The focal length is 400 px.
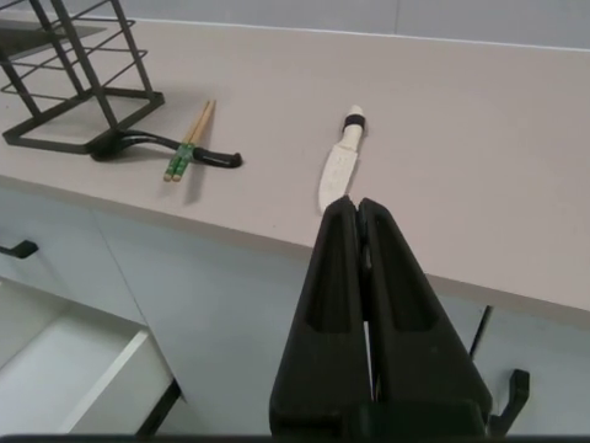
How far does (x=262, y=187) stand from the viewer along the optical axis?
385 mm

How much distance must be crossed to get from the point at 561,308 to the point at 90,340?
76.9cm

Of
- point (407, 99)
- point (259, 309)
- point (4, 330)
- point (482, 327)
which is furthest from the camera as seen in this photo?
point (4, 330)

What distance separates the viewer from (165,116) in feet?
1.734

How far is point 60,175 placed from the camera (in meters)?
0.428

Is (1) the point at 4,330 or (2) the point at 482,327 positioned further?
(1) the point at 4,330

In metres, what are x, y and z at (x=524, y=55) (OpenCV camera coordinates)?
(0.404, -0.292, 0.657)

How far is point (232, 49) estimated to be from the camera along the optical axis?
745mm

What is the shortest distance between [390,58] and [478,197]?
16.20 inches

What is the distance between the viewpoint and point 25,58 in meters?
0.767

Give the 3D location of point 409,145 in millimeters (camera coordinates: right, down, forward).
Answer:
(129, -84, 431)

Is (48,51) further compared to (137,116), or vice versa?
(48,51)

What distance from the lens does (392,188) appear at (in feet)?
1.220

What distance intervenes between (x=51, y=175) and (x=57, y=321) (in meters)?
0.487

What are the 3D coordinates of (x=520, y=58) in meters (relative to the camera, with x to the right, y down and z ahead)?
(0.391, -0.283, 0.647)

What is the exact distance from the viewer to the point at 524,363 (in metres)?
0.344

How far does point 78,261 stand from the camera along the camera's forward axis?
526mm

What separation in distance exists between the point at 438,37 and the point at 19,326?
37.59 inches

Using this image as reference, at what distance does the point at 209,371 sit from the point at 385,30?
2.307 feet

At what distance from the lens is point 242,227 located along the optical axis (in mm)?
342

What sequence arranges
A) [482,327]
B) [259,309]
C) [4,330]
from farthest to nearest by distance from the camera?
[4,330] → [259,309] → [482,327]

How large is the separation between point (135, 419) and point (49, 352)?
0.254 m

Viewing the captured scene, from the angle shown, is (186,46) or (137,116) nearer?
(137,116)
